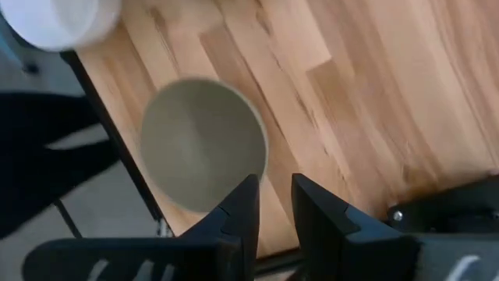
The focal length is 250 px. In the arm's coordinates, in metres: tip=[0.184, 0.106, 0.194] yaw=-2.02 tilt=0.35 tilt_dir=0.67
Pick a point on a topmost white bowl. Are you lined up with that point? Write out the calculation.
Topmost white bowl: pixel (59, 24)
Going straight down, the gripper lands at: (316, 122)
Offset right in the image ≈ -0.337 m
Offset up in the image ≈ 0.124 m
Image right, in the arm's axes = (cos(yaw), sin(yaw)) = (cos(-2.02), sin(-2.02)) = (-0.434, -0.901)
Image up, in the arm's axes = (-sin(yaw), cos(yaw)) = (0.901, -0.434)
Move = offset right × image right + offset up × image up = -0.337 × (-0.434, -0.901) + 0.124 × (0.901, -0.434) = (0.258, 0.250) m
Target = tip + move = (0.184, 0.106) + (0.258, 0.250) = (0.442, 0.356) m
Length of the move = √(0.258² + 0.250²) = 0.359 m
Lined up (within 0.02 m)? 0.359 ≥ 0.02, so no
